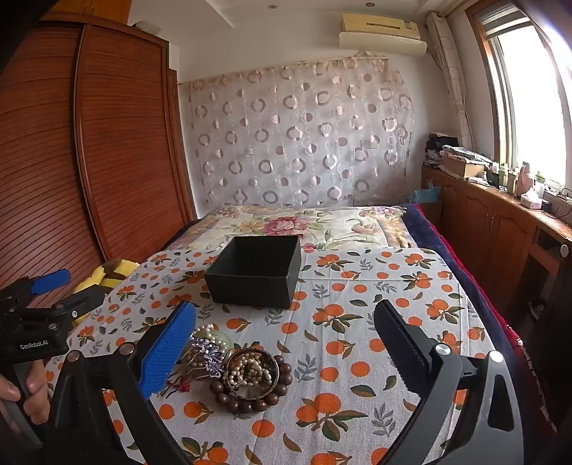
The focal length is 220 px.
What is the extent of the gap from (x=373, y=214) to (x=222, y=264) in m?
1.18

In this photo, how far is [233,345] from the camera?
9.58 inches

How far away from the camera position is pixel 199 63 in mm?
1704

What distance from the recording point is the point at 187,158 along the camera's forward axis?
2.19 meters

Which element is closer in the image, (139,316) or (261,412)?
(261,412)

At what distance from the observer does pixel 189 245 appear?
1.04m

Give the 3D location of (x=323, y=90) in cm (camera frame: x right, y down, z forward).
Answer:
(36.6, -143.0, 171.5)

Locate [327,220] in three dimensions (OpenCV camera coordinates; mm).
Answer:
(255, -125, 1296)

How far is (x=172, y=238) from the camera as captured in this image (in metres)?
1.25

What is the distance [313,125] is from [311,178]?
1.745 ft

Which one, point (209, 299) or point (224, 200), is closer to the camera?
point (209, 299)

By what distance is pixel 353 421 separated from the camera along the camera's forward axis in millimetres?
149

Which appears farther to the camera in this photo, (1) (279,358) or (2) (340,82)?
(2) (340,82)

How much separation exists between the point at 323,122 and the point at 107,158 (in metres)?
1.81

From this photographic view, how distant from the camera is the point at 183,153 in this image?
6.871ft

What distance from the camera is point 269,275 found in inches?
14.74

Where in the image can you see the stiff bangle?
(250, 371)

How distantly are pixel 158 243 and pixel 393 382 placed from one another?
51.22 inches
